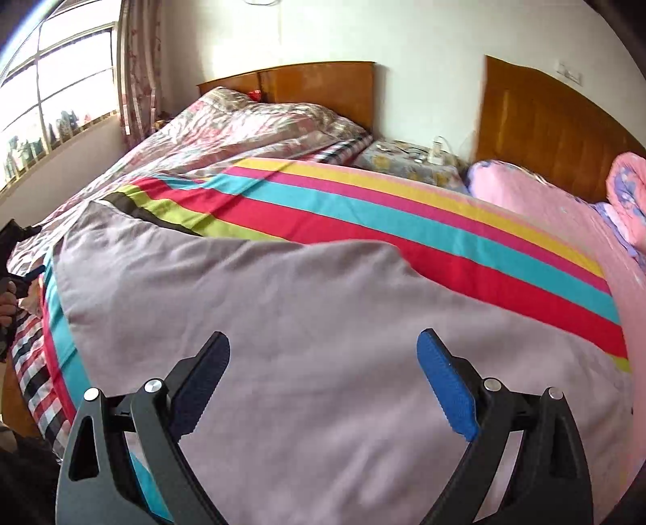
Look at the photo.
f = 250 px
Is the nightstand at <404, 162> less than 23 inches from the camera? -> no
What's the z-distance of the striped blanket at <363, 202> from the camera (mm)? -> 360 millimeters.
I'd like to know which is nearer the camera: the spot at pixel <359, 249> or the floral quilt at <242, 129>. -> The spot at pixel <359, 249> is nearer.
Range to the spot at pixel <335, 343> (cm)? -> Roughly 18.8 centimeters.
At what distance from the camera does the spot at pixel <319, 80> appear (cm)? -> The camera is 121.9 centimeters from the spot at pixel <319, 80>.
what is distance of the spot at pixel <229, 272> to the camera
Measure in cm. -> Roughly 24.4 centimeters from the viewpoint.
